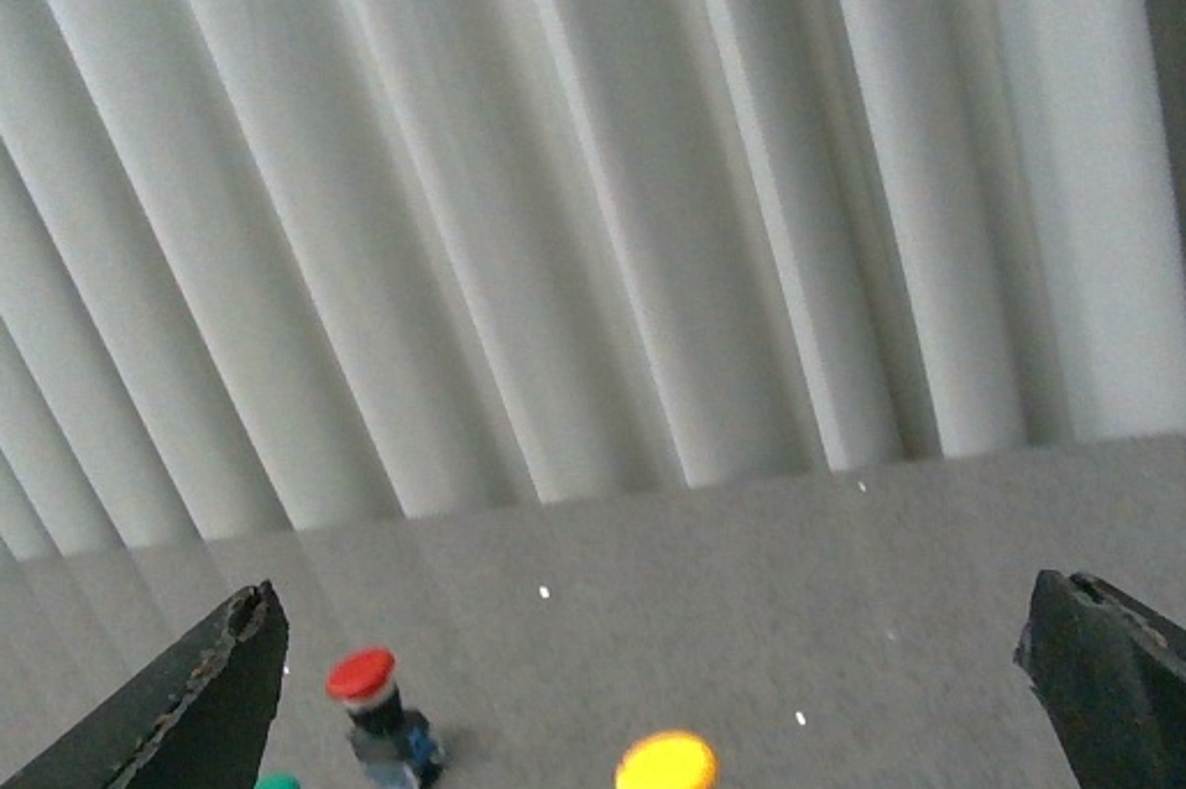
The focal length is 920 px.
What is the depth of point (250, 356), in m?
0.834
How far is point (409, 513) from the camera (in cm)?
88.1
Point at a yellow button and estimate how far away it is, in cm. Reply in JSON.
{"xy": [667, 771], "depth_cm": 33.0}
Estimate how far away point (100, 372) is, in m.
0.917
